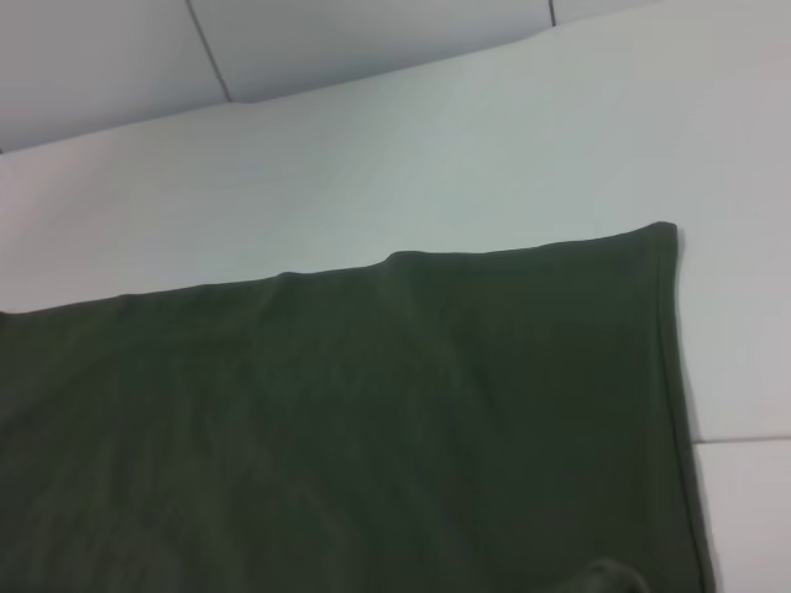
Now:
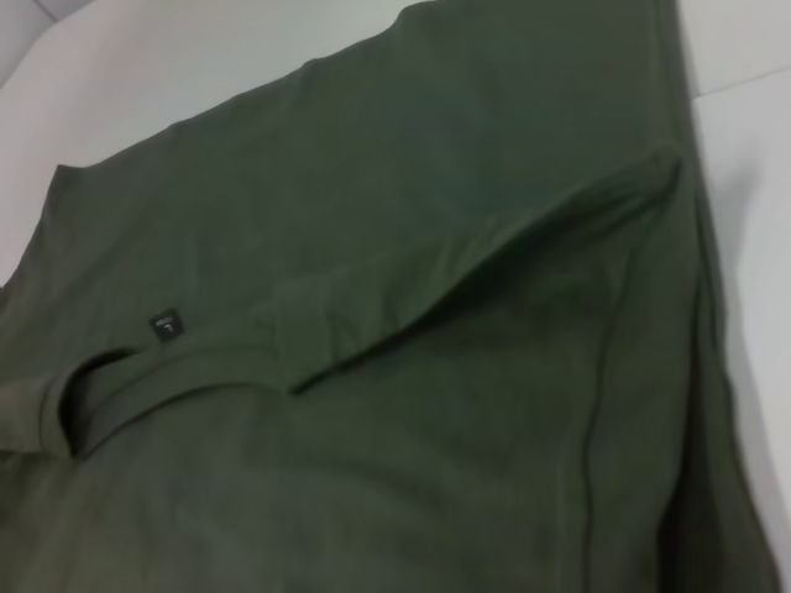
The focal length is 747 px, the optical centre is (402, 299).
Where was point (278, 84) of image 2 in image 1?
[249, 287]
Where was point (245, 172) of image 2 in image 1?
[192, 375]
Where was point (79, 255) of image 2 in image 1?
out of view
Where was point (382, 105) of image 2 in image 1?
[359, 345]
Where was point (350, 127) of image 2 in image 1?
[320, 359]
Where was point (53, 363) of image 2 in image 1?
out of view
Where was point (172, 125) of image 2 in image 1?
[123, 295]
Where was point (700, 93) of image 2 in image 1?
[701, 438]
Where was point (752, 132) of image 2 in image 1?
[758, 503]
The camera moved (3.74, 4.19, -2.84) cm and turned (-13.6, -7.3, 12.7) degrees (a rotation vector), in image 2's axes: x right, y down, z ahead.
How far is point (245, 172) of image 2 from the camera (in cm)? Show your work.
Match in image 1: (192, 375)
Lens distortion: small
Without the rotation = (192, 375) rotated by (13.6, 7.3, -12.7) degrees = (293, 231)
Shift in y = 231 - 172 = 59 px
Pixels from centre = 231 - 299 = -68 px
Depth = (focal length × move down - pixels from centre × move ahead) / shift = (747 × 4.19 - (-68) × (-2.84)) / 59 = (3129.93 - 193.12) / 59 = 2936.81 / 59 = 49.8 cm
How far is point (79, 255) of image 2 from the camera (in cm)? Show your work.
Match in image 1: out of view, so can't triangulate
Estimated depth ≈ 56.4 cm
